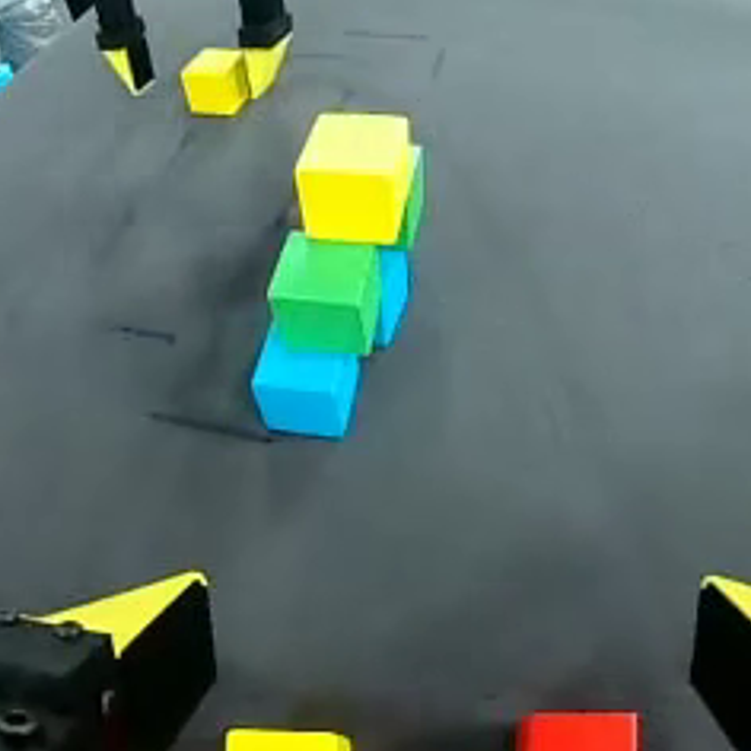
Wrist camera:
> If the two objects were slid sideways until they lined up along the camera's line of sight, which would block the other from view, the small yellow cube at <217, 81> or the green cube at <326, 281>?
the green cube
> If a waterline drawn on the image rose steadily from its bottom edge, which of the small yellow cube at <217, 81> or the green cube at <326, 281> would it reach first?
the green cube
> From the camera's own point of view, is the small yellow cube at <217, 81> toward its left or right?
left
